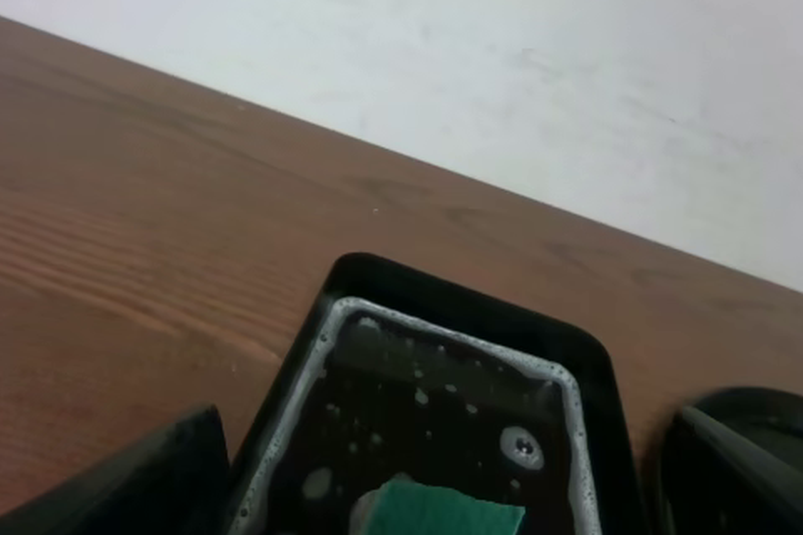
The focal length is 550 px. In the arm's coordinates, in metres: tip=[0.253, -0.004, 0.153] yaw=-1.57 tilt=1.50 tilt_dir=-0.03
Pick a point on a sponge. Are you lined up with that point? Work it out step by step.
Sponge: at (417, 512)
Going straight down, the gripper lands: below the image
Error right in the image: about 0.036 m
Error up in the image: about 0.073 m
Image right, in the arm's axes = (cos(yaw), sin(yaw)) = (cos(-1.57), sin(-1.57)) = (0.001, -1.000)
Image up, in the arm's axes = (-sin(yaw), cos(yaw)) = (1.000, 0.001)
Move = error right * image right + error up * image up = 0.036 * (0.001, -1.000) + 0.073 * (1.000, 0.001) = (0.073, -0.036) m
Target = tip + move = (0.253, -0.004) + (0.073, -0.036) = (0.326, -0.040) m
Length of the move = sqrt(0.073^2 + (-0.036)^2) = 0.081 m
Lined up (within 0.02 m)? 0.081 >= 0.02, so no
